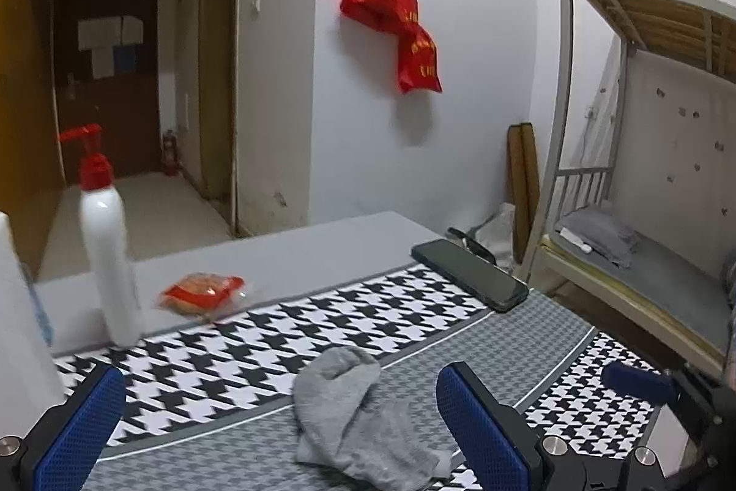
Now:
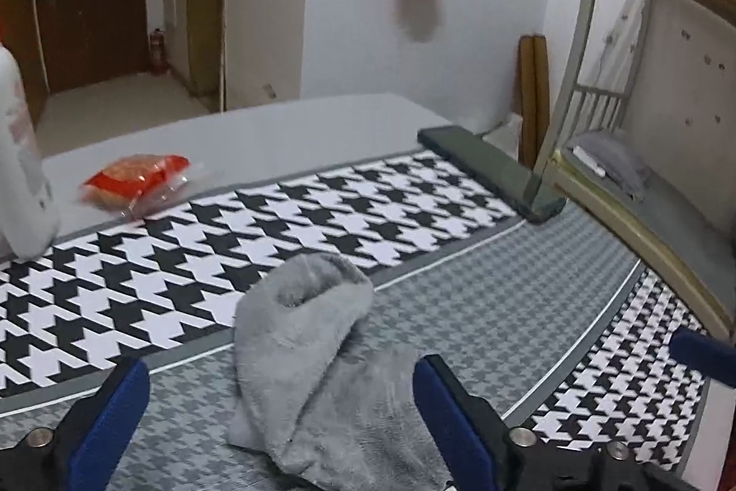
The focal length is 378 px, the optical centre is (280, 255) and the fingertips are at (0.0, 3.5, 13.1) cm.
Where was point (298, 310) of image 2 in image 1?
[334, 381]
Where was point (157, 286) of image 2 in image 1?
[234, 370]
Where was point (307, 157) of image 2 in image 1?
[328, 275]
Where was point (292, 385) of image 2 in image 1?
[336, 419]
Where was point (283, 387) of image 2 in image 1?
[331, 421]
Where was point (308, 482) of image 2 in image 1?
[348, 477]
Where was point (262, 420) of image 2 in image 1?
[320, 439]
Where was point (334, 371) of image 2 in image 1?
[358, 417]
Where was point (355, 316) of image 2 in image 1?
[370, 383]
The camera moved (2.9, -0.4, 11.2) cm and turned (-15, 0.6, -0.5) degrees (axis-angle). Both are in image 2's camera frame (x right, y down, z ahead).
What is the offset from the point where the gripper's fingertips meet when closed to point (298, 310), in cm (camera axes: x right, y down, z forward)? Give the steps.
In image 1: (334, 381)
Lens distortion: too large to triangulate
Estimated depth ≈ 17.2 cm
Right of the camera = (x - centre x) · depth / focal length = (298 - 280) · 17.2 / 378 = 0.8 cm
Down from the camera = (y - centre y) · depth / focal length = (310 - 255) · 17.2 / 378 = 2.5 cm
Offset = (right, down, depth) - fingertips = (0.8, 2.5, 17.2) - (0.0, 3.5, 13.1) = (0.8, -1.0, 4.1) cm
Is that point where the fingertips would close? no
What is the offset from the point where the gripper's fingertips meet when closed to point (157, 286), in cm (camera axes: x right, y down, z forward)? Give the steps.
In image 1: (234, 370)
Lens distortion: small
Corrected for the turn = (234, 370) rotated by (15, -0.6, 0.5) degrees = (231, 267)
Shift in x = 231 - 157 = 74 px
Pixels from centre = 231 - 280 = -49 px
Depth = (focal length · move right - pixels from centre · move ahead) / shift = (378 · 2.9 - (-49) · 11.2) / 74 = (1096.2 - (-548.8)) / 74 = 1645 / 74 = 22.2 cm
Right of the camera ≈ -7.5 cm
Down from the camera ≈ 1.9 cm
Offset = (right, down, depth) - fingertips = (-7.5, 1.9, 22.2) - (0.0, 3.5, 13.1) = (-7.5, -1.6, 9.1) cm
Is that point where the fingertips would close? no
